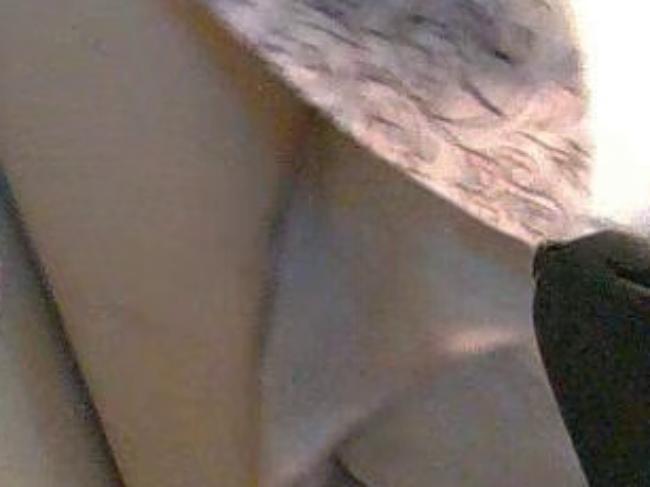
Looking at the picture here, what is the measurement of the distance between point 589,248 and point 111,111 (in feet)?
0.851

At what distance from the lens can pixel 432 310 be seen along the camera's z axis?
34.6 centimetres

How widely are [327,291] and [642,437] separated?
30.4 cm

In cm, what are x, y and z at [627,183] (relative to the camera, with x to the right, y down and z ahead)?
(12.7, -2.6, 38.8)

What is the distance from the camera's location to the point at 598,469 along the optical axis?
0.095m

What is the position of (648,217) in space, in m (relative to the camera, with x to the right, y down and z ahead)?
(0.132, -0.011, 0.378)

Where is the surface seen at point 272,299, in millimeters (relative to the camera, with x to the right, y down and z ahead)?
(-26, 26, 411)

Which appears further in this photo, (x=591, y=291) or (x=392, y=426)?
(x=392, y=426)

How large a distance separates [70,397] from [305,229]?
273mm

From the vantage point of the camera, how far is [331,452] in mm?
484

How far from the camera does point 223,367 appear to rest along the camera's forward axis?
0.446 m

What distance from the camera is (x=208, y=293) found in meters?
0.409

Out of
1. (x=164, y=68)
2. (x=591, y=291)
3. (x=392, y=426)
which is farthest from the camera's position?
(x=392, y=426)

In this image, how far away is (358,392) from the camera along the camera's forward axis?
423mm

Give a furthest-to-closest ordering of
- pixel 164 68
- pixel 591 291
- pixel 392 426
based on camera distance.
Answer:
pixel 392 426
pixel 164 68
pixel 591 291

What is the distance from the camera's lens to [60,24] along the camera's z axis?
0.966 feet

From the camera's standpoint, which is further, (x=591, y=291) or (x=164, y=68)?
(x=164, y=68)

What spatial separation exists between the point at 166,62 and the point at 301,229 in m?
0.110

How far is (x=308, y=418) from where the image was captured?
0.457 meters

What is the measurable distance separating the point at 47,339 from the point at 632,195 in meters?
0.333

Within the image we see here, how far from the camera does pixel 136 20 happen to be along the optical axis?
10.89 inches

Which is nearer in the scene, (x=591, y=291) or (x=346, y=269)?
(x=591, y=291)

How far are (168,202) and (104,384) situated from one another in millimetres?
169
